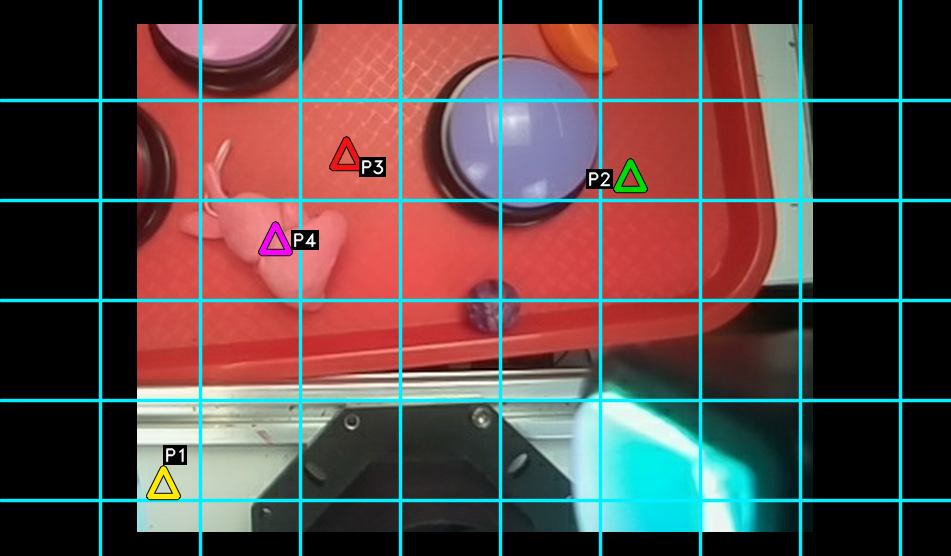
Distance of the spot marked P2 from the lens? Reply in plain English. I'd estimate 13.0 in.
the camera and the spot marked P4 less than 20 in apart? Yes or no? Yes.
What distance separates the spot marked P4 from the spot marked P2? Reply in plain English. Best guess: 7.4 in.
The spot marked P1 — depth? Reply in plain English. 11.1 in from the camera.
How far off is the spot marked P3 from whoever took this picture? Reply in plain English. Depth: 11.7 in.
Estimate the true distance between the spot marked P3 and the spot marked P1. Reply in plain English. I'd say 7.5 in.
